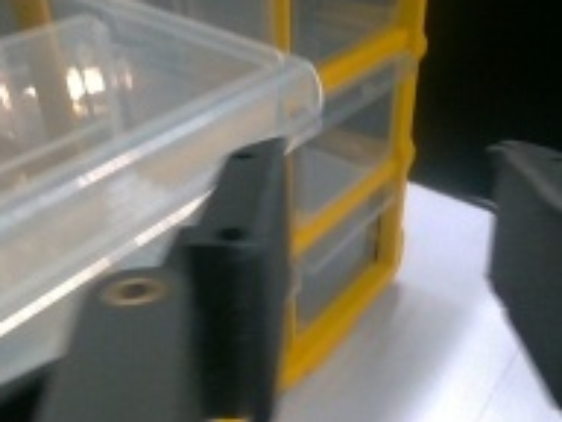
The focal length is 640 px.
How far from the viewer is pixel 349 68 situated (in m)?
0.37

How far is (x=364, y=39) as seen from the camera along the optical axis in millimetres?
383

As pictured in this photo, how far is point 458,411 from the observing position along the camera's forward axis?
416mm

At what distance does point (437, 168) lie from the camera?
0.69 metres

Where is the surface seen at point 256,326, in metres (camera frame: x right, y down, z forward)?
(-0.003, 0.016, 0.087)

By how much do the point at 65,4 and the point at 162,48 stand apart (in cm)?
4.2

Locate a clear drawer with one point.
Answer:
(24, 174)

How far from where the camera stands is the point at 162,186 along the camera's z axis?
0.12m

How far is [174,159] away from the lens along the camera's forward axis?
4.88 inches

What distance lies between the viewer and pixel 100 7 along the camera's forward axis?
0.19 metres

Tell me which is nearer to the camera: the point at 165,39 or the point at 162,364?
the point at 162,364

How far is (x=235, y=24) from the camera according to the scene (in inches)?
11.36

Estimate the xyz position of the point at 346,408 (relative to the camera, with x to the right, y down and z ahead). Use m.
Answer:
(0.045, 0.134, 0.420)

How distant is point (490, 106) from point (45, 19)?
0.51 meters

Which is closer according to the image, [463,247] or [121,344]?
[121,344]

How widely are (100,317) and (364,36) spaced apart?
13.17 inches

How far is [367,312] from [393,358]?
52mm

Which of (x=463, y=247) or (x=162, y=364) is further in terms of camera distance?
(x=463, y=247)
